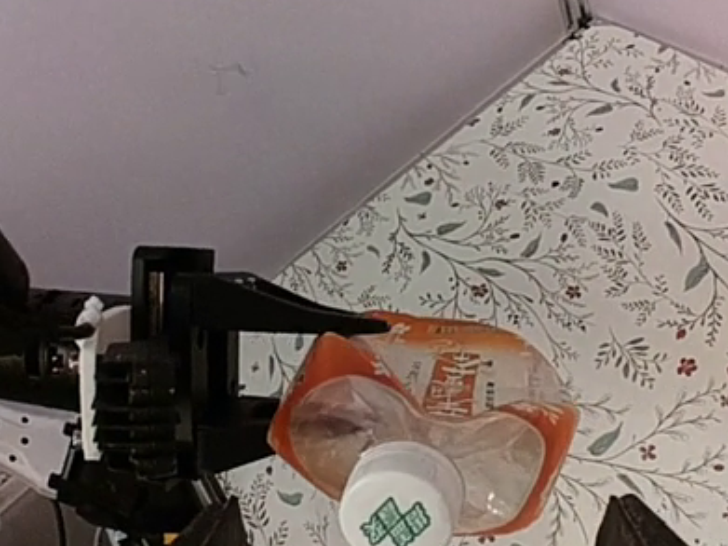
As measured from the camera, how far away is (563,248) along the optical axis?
58.6cm

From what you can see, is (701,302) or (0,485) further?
(0,485)

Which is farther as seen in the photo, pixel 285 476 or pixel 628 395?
pixel 285 476

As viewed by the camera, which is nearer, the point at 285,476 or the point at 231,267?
the point at 285,476

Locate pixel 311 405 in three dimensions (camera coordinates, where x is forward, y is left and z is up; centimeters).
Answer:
(21.6, 1.8, -4.6)

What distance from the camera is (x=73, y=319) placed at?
10.08 inches

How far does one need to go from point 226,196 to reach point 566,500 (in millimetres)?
466

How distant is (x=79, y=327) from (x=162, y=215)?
487mm

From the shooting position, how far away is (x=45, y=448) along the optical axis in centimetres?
45.8

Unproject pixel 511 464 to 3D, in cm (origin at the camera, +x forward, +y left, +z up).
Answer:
(19.7, -4.7, -6.3)

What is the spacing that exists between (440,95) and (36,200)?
1.619ft

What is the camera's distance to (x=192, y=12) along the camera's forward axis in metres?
0.560

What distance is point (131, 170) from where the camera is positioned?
2.012 ft

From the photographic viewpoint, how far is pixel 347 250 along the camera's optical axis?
0.697m

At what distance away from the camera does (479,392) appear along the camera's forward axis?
0.693 ft

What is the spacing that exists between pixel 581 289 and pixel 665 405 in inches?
5.40

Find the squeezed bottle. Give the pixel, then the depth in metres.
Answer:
(429,407), 0.204 metres

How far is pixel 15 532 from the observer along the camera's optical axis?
644 millimetres
